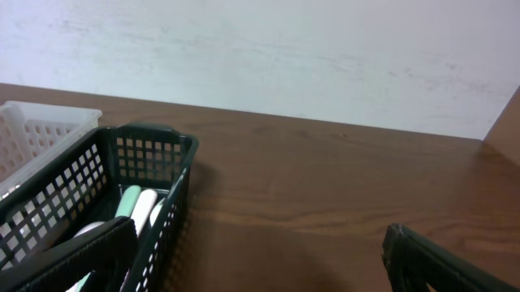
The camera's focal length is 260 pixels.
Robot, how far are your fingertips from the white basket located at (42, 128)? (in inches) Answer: 14.9
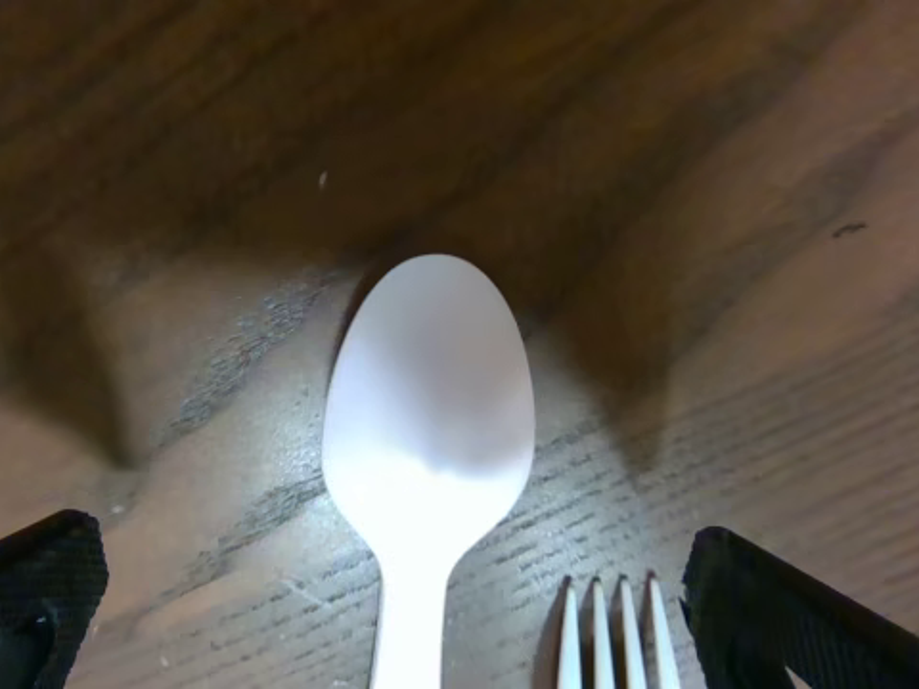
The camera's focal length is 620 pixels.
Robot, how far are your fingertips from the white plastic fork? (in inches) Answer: 1.9
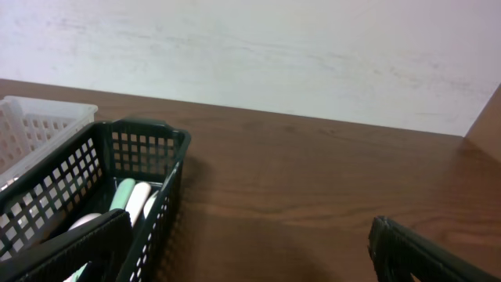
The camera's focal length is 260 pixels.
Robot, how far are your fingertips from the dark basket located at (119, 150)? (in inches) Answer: 11.5
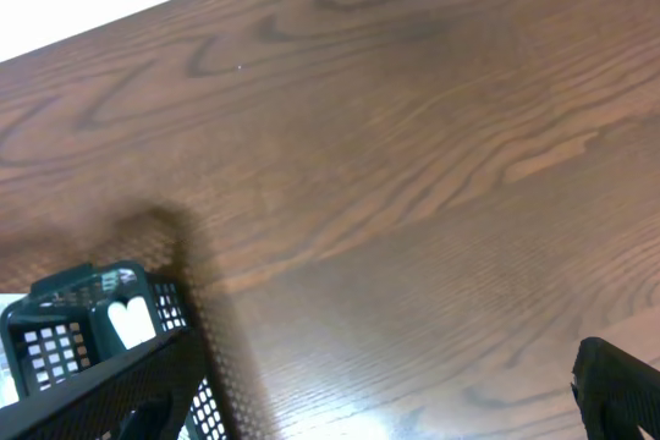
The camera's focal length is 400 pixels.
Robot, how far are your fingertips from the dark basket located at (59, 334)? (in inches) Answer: 16.8
